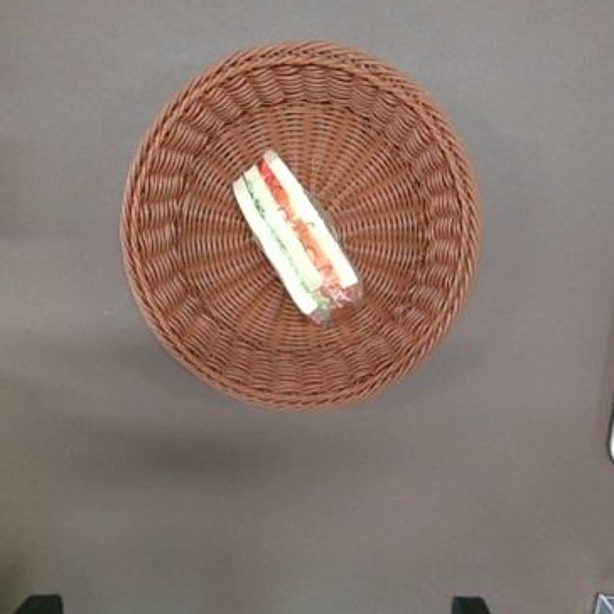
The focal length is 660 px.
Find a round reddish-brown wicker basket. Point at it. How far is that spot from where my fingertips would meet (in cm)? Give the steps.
Where the fingertips would meet: pixel (263, 606), depth: about 16.3 cm
Round reddish-brown wicker basket: pixel (368, 144), depth: about 55.4 cm
Forward = object depth - fingertip depth = 55.4 - 16.3 = 39.1 cm
Right of the fingertips: about 6.0 cm
Down from the fingertips: about -26.7 cm
Total distance = sqrt(forward^2 + right^2 + down^2) = sqrt(39.1^2 + 6.0^2 + (-26.7)^2) = 47.7 cm
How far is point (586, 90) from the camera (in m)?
0.554
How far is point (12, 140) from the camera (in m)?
0.559
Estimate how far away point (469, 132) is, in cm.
56.3
